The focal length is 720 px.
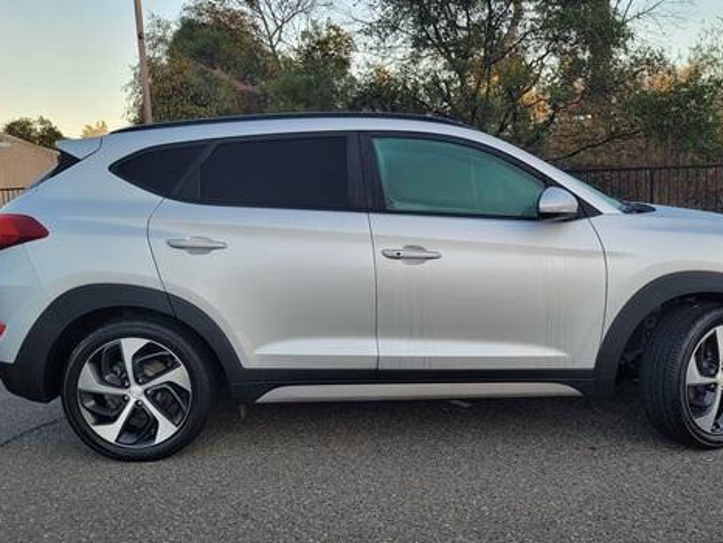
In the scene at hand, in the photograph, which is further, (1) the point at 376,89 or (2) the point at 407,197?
(1) the point at 376,89

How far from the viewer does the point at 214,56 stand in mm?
23274

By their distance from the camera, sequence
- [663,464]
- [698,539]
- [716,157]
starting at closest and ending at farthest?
[698,539] < [663,464] < [716,157]

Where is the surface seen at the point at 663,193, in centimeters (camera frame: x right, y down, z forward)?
(434, -113, 1013)

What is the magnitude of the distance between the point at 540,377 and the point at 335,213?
4.42 feet

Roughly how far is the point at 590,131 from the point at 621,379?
7071 mm

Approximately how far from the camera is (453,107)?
10.4 meters

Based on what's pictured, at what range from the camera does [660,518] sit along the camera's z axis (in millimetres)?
2954

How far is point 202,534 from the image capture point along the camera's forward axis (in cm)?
305

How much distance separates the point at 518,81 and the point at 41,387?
7862 millimetres

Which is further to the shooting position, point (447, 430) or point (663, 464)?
point (447, 430)

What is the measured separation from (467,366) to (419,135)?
124 cm

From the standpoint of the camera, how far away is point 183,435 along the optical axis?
3.78 meters

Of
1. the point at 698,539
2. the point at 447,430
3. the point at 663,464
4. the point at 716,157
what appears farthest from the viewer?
the point at 716,157

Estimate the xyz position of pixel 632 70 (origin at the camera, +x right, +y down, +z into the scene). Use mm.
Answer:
(3781, -2806, 9887)

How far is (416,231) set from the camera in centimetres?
361

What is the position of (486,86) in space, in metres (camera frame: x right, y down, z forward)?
(1.78, -2.64, 10.20)

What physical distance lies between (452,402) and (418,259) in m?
1.34

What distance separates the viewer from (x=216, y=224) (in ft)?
12.1

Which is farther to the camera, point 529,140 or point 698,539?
point 529,140

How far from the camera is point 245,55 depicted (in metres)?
22.6

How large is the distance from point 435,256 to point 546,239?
1.88 feet

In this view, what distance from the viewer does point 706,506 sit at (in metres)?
3.04
